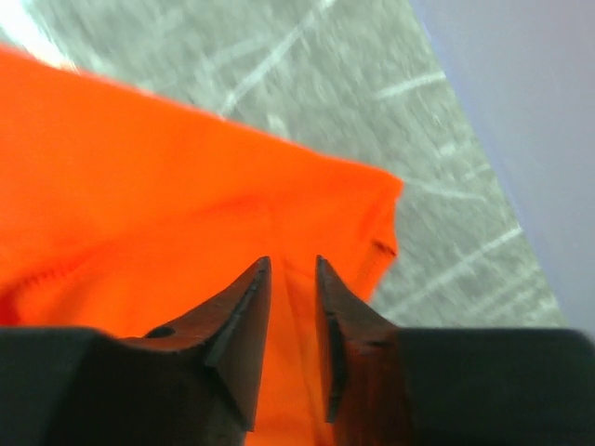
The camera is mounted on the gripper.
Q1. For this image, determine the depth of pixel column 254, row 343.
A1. Approx. 11 cm.

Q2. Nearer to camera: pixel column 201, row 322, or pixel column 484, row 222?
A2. Pixel column 201, row 322.

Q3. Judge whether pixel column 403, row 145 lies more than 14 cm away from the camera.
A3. Yes.

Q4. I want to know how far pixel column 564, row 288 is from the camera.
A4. Approx. 32 cm.

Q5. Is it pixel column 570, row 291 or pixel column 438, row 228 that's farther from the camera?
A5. Pixel column 570, row 291.

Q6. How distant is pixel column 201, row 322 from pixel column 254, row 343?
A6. Approx. 3 cm.

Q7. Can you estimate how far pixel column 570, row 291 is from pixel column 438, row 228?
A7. Approx. 15 cm.

